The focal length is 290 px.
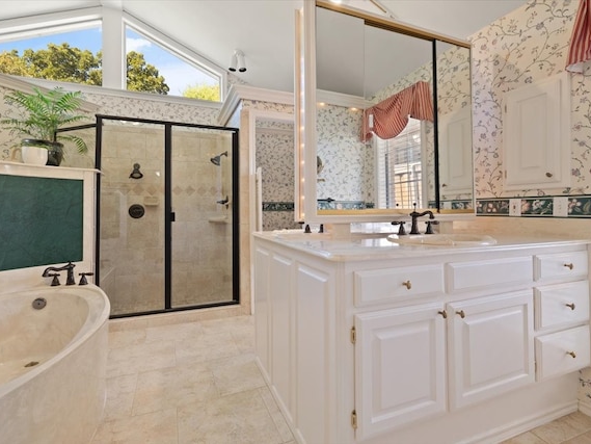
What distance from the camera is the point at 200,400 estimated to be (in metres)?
1.66

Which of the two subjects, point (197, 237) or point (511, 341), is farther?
point (197, 237)

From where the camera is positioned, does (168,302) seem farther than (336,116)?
Yes

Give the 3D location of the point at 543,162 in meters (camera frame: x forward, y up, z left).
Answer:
(1.81, 0.35, -1.48)

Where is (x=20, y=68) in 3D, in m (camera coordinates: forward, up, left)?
(3.34, 1.79, 3.21)

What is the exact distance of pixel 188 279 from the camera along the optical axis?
337 centimetres

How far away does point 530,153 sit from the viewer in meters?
1.87

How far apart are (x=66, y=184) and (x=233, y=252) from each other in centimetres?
161

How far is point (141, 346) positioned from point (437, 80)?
9.78 ft

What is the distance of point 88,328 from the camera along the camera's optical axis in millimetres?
1348

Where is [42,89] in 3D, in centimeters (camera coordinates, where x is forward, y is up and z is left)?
(295, 135, 261)

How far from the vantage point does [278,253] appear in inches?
61.7

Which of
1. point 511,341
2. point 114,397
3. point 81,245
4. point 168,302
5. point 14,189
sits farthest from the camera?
point 168,302

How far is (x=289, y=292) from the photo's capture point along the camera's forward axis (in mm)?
1427

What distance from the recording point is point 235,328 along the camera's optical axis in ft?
9.04

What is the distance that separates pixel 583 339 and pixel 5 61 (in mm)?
5660

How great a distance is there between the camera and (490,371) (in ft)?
4.34

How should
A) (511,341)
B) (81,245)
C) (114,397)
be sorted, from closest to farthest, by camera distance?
(511,341), (114,397), (81,245)

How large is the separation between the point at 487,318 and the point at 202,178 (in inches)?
121

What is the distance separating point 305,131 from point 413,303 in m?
1.00

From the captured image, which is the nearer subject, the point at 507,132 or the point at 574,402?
the point at 574,402

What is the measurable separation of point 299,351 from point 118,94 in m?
4.00

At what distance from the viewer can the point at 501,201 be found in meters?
2.08
